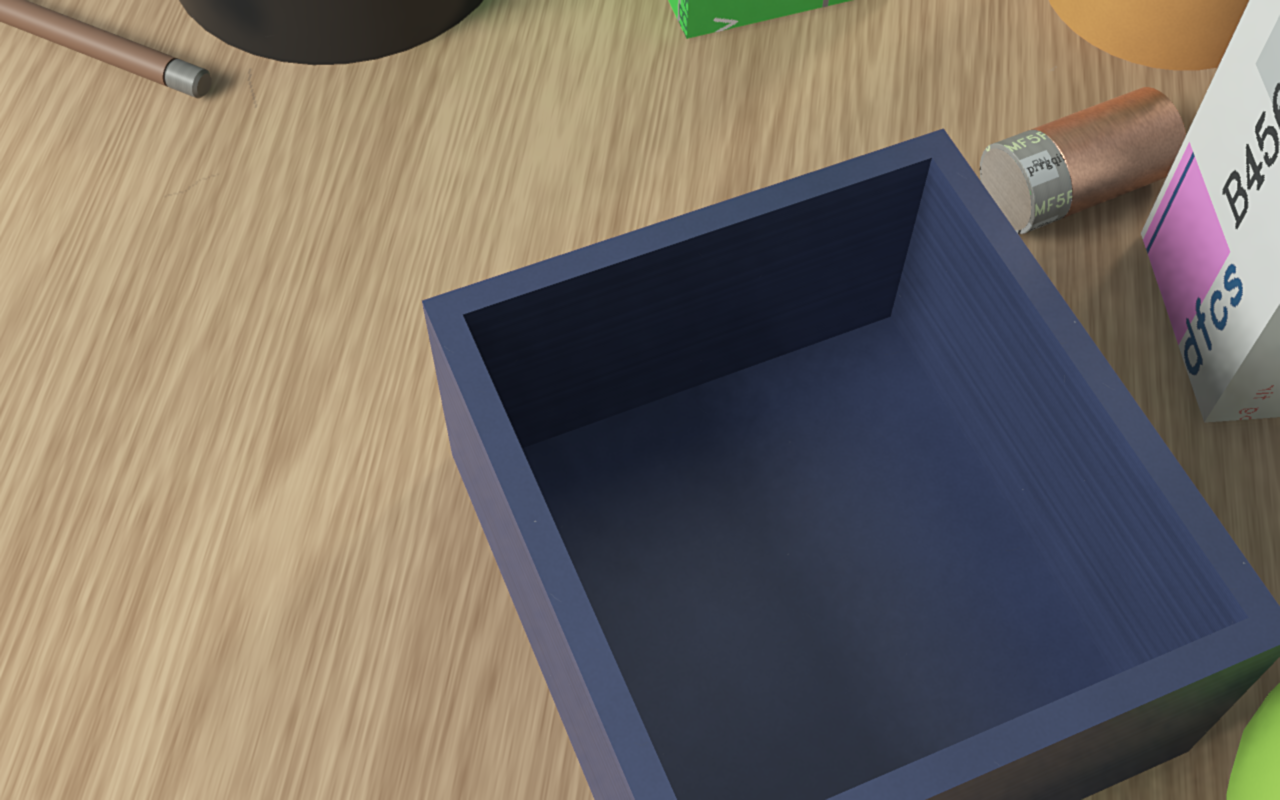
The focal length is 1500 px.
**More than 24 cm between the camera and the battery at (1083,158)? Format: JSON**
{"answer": true}

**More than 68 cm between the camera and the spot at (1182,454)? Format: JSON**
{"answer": false}

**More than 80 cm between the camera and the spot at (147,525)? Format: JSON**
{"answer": false}

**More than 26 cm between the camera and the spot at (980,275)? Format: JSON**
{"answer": true}

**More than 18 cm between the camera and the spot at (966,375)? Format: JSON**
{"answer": true}

